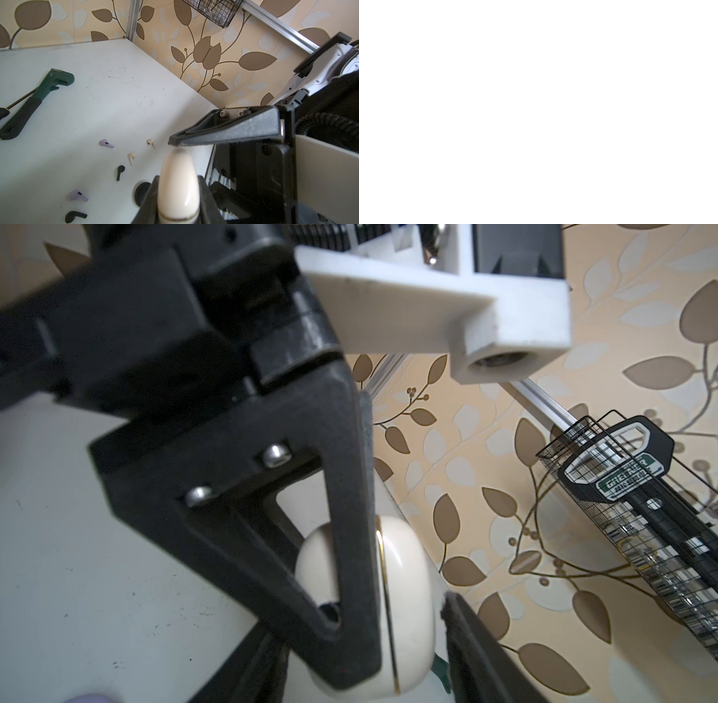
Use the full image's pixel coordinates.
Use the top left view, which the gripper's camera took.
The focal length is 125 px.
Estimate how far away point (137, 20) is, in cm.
74.3
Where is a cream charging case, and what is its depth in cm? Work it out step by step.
Position in the image: (177, 184)
Opposite edges: (158, 184), (198, 184)
Size in the image = 198 - 158 = 40 px
Actual size: about 2.1 cm
Distance from the camera = focal length * actual size / size in the image = 125 * 2.1 / 40 = 6.6 cm
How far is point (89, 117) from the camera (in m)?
0.359
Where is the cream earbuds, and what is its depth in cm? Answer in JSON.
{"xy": [131, 157], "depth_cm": 33.7}
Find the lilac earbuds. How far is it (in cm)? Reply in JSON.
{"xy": [106, 143], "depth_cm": 32.7}
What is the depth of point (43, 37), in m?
0.455
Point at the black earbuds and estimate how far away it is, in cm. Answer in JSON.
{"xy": [120, 171], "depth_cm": 30.2}
